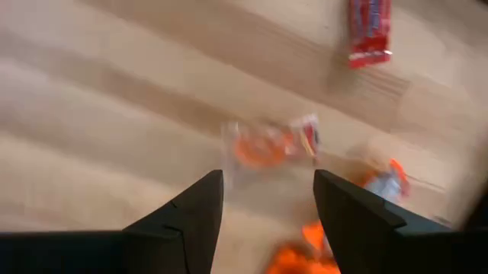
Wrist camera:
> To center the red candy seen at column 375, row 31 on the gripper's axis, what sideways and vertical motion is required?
Right: 6.4 centimeters, up: 6.4 centimeters.
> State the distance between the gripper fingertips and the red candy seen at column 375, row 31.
10.9 centimeters.
